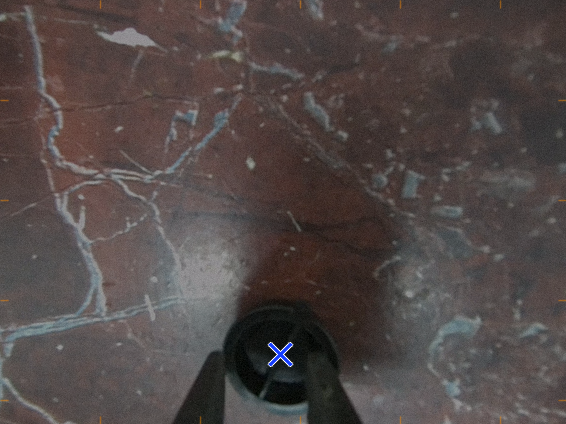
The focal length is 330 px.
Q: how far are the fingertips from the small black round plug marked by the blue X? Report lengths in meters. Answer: 0.009 m
